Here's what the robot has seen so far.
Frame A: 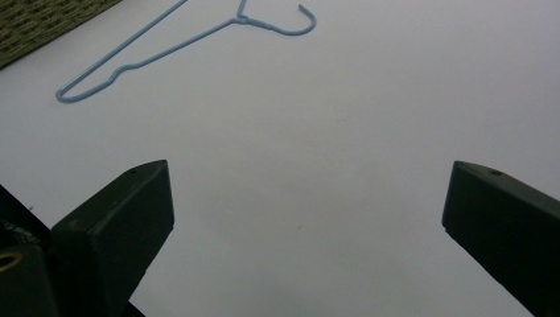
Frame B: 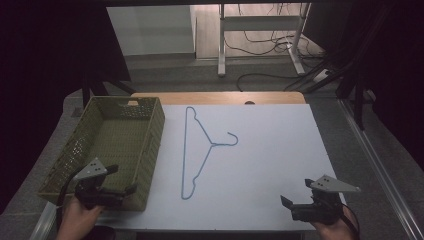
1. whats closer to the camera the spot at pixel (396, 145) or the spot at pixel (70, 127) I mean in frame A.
spot at pixel (396, 145)
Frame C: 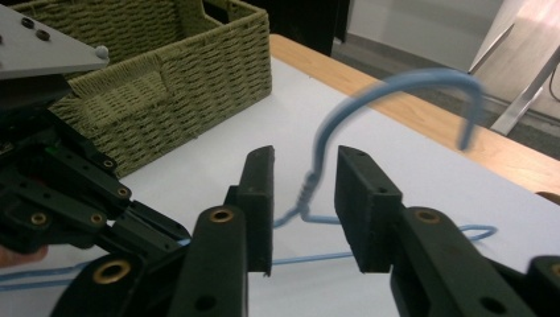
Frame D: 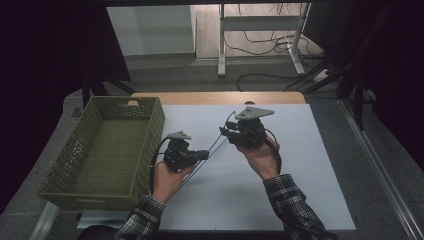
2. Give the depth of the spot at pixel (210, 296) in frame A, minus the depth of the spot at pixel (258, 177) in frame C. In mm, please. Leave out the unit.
97
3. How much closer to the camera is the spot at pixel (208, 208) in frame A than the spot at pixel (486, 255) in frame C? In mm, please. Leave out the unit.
49
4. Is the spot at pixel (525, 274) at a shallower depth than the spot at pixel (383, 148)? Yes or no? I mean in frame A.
Yes
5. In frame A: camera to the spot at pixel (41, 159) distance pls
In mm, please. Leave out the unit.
257
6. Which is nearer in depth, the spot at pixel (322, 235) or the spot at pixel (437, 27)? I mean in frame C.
spot at pixel (322, 235)
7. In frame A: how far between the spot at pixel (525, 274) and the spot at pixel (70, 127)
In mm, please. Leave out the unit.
339
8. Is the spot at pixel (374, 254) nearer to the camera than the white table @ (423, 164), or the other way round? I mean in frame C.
spot at pixel (374, 254)
